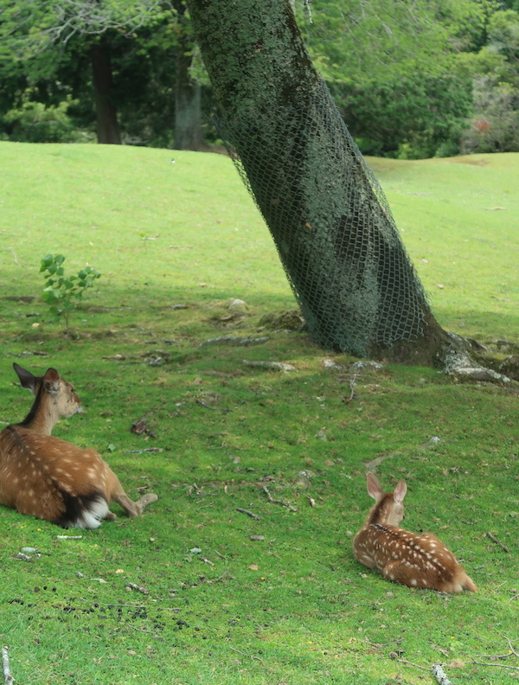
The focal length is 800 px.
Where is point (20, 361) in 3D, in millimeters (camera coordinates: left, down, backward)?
(2468, 192, -8227)

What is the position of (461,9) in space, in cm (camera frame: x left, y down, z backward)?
(-608, -1004, -2400)

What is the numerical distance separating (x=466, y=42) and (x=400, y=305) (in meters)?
32.7

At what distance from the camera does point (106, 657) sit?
118 inches

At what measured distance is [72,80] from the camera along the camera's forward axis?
30.4 meters

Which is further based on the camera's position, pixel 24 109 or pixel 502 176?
pixel 24 109

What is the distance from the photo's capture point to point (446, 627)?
3.72m

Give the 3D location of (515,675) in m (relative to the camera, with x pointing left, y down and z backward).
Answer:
(-1.03, 1.34, -3.21)

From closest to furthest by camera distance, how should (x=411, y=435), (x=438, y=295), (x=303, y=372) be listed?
(x=411, y=435), (x=303, y=372), (x=438, y=295)

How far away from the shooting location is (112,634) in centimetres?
321

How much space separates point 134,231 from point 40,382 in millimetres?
11329

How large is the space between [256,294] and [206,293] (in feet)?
2.69

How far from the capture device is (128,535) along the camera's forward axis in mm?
4598

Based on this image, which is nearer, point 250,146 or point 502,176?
point 250,146

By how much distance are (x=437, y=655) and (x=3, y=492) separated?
2599 millimetres

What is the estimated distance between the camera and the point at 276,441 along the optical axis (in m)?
6.41

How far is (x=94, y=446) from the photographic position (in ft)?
20.1

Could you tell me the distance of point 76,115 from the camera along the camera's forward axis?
116 ft

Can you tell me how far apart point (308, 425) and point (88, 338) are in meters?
3.85

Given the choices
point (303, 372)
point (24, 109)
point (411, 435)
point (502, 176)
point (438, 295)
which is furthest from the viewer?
point (24, 109)

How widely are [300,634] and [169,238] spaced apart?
13.5 metres

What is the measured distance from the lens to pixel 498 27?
43906mm

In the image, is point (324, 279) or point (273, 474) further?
point (324, 279)
